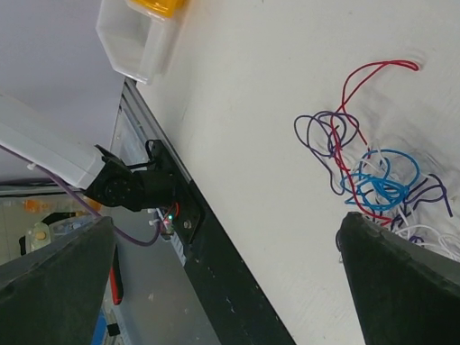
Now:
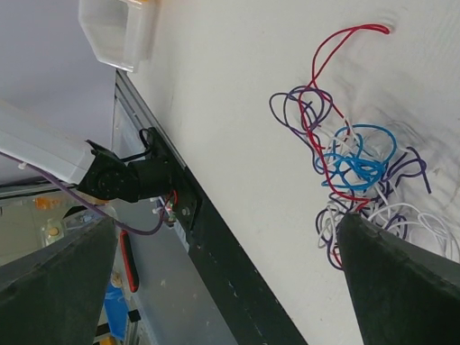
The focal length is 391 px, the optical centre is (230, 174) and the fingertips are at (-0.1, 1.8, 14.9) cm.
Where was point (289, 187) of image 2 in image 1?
[304, 206]
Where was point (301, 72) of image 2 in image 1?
[325, 99]
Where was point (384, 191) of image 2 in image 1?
[404, 213]
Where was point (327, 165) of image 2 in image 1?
[353, 184]
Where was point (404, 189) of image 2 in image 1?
[421, 213]
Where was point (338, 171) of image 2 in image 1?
[359, 192]
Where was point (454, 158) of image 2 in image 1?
out of view
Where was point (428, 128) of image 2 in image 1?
[449, 158]
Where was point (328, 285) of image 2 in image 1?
[335, 303]
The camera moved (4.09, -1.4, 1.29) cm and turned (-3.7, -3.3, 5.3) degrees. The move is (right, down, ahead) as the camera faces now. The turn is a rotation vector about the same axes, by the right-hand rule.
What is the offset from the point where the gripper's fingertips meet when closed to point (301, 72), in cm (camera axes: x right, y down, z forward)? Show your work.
Same point in image 1: (325, 99)
Lens distortion: small
With the camera's turn undone = (325, 99) rotated by (3.7, 3.3, -5.3) degrees = (342, 61)
Shift in x = 342 - 301 = 41 px
Pixels from centre = 342 - 230 = 112 px
Depth = (focal length * move right - pixels from centre * move ahead) / shift = (391 * 4.09 - 112 * 1.29) / 41 = (1599.19 - 144.48) / 41 = 1454.71 / 41 = 35.5 cm
Right of the camera = (x - centre x) * depth / focal length = (301 - 230) * 35.5 / 391 = 6.4 cm
Down from the camera = (y - centre y) * depth / focal length = (72 - 174) * 35.5 / 391 = -9.3 cm
From the fingertips = (right, down, depth) - fingertips = (6.4, -9.3, 35.5) - (-0.1, 1.8, 14.9) = (6.5, -11.1, 20.6) cm
Would closing now pinch that exact spot? no
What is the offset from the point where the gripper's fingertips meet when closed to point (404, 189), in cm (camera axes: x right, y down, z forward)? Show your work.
Same point in image 1: (421, 213)
Lens distortion: small
With the camera's turn undone = (421, 213) rotated by (3.7, 3.3, -5.3) degrees = (451, 169)
Shift in x = 451 - 404 = 47 px
Pixels from centre = 451 - 230 = 221 px
Depth = (focal length * move right - pixels from centre * move ahead) / shift = (391 * 4.09 - 221 * 1.29) / 47 = (1599.19 - 285.09) / 47 = 1314.1 / 47 = 28.0 cm
Right of the camera = (x - centre x) * depth / focal length = (404 - 230) * 28.0 / 391 = 12.5 cm
Down from the camera = (y - centre y) * depth / focal length = (189 - 174) * 28.0 / 391 = 1.1 cm
From the fingertips = (right, down, depth) - fingertips = (12.5, 1.1, 28.0) - (-0.1, 1.8, 14.9) = (12.6, -0.7, 13.1) cm
Would closing now pinch that exact spot? no
